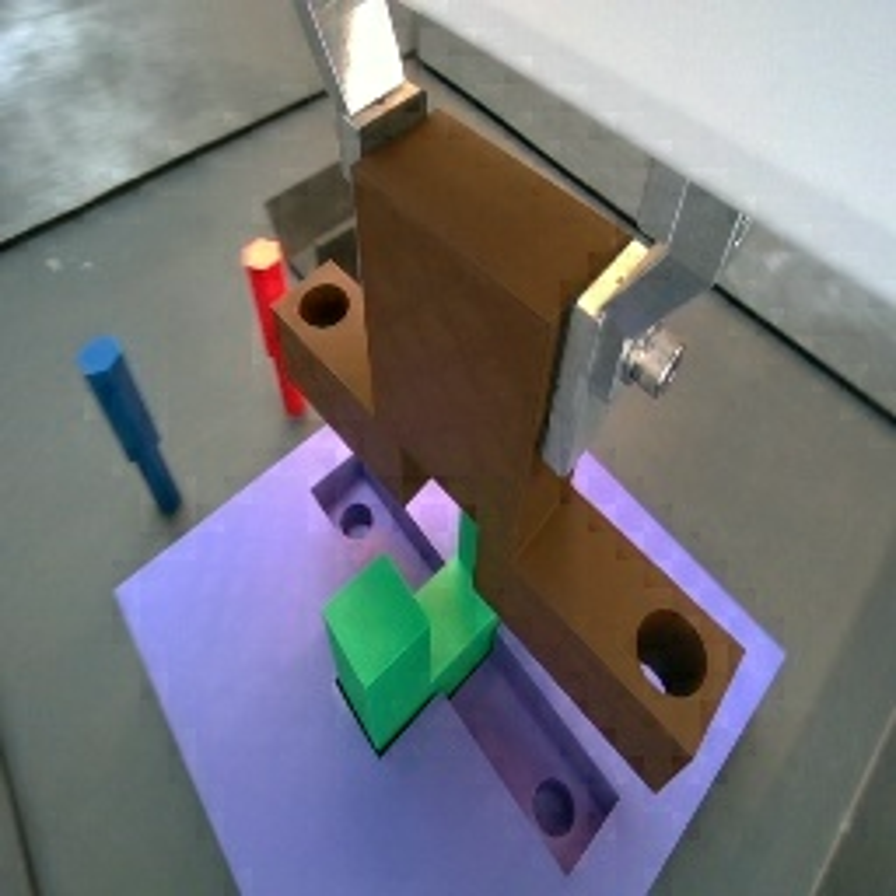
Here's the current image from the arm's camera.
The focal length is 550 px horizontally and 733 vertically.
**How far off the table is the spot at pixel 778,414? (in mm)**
0 mm.

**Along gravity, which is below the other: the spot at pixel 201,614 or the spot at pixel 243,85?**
The spot at pixel 243,85.

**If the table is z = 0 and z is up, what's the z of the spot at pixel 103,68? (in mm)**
62 mm.

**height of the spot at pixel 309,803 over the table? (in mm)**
54 mm.

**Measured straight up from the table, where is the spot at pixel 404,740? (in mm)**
53 mm.

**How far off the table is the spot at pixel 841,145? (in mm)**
267 mm.

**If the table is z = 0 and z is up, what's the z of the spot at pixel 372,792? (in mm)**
53 mm.

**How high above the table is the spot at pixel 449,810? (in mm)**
53 mm.

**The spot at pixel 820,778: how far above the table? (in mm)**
0 mm.

